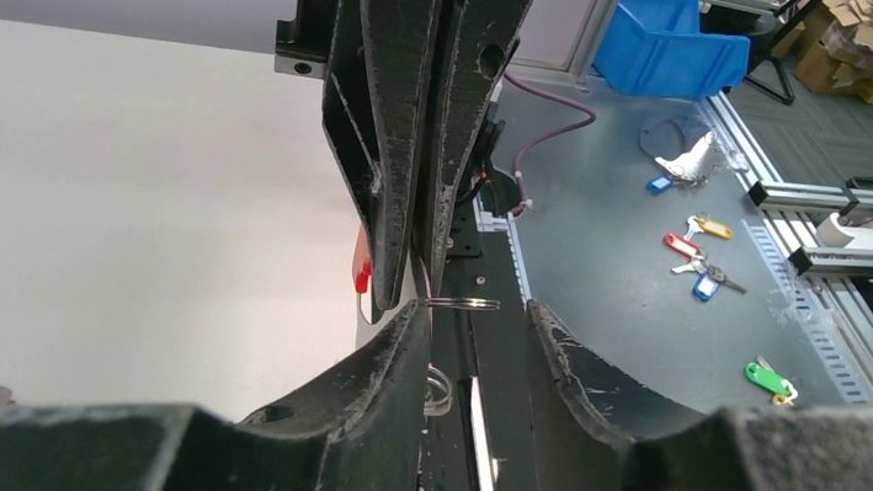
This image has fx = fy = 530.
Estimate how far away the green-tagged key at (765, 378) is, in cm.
51.9
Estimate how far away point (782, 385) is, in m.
0.547
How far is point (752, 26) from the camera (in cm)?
126.3
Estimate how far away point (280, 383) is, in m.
0.439
